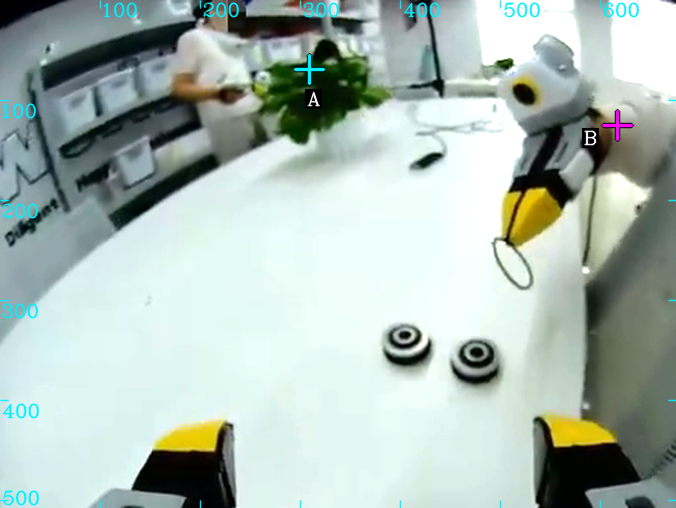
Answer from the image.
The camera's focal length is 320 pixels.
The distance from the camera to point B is 201mm.
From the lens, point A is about 756mm away.
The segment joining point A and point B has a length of 746mm.
